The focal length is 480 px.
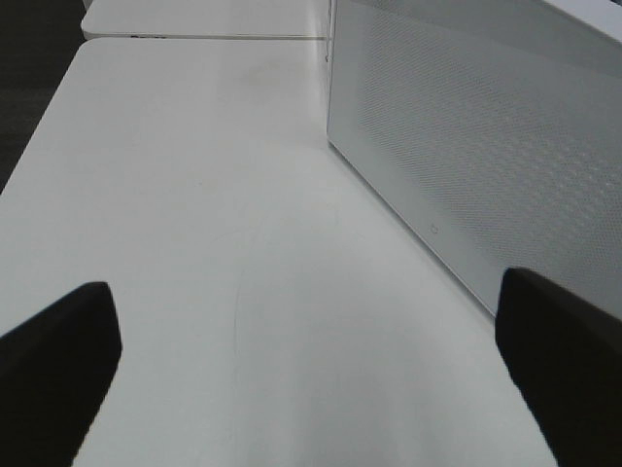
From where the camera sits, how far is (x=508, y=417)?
0.353 meters

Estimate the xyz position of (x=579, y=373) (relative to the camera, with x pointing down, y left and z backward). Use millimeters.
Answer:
(30, -51, -91)

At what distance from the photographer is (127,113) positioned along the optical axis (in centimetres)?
57.8

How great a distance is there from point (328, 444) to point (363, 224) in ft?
0.672

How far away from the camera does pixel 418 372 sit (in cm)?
37.4

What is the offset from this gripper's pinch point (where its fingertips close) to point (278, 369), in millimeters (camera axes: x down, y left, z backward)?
(90, 24, -253)

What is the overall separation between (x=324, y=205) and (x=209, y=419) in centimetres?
22.5

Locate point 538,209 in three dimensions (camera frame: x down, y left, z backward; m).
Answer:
(-0.002, -0.148, -0.312)

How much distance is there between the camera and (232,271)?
43.3 cm

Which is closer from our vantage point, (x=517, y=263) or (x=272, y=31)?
(x=517, y=263)

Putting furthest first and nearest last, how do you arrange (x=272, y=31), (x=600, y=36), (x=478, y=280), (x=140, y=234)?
(x=272, y=31) > (x=140, y=234) > (x=478, y=280) > (x=600, y=36)

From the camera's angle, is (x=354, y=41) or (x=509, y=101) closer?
(x=509, y=101)

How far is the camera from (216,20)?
28.66 inches

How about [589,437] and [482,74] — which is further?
[482,74]

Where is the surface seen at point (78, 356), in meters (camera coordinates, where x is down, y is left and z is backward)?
(0.031, 0.049, -0.103)

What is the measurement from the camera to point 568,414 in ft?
0.313

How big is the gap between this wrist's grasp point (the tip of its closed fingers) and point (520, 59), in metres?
0.237

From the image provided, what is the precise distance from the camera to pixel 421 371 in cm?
37.5

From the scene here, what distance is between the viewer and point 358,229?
1.532ft

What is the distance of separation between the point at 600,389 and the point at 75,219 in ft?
1.559

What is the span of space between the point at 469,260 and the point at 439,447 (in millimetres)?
144

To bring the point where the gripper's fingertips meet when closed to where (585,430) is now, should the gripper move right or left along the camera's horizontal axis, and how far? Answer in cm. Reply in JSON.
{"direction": "right", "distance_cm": 5.1}

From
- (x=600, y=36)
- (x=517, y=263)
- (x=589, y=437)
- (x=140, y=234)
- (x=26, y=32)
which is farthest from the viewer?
(x=26, y=32)

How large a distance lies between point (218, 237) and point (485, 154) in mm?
251

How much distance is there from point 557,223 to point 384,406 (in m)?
0.177

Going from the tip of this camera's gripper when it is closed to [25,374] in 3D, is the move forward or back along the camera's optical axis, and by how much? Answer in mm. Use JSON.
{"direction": "back", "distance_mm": 35}

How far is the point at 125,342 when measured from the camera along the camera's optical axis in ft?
1.268
